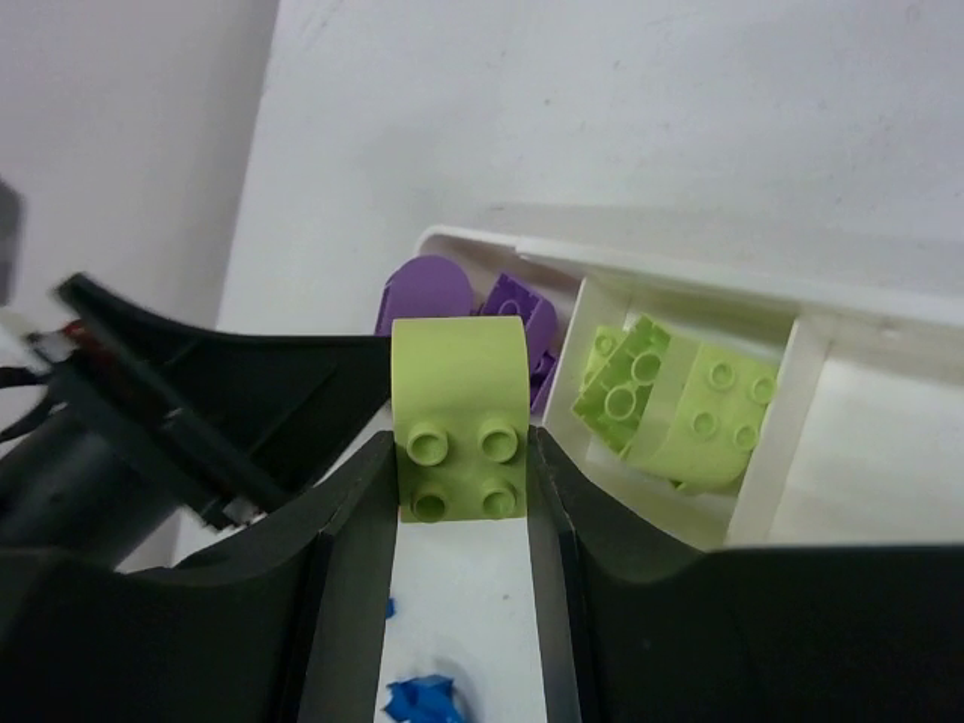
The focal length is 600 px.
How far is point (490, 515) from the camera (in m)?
0.145
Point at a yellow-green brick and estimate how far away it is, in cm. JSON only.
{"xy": [460, 395], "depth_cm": 14.1}
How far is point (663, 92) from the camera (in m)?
0.278
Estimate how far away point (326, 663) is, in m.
0.078
